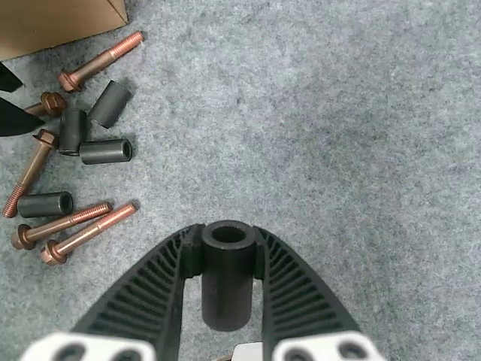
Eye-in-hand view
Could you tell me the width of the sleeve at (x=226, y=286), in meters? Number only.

0.019

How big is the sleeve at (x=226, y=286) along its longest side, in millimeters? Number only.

42

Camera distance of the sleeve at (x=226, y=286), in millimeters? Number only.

124

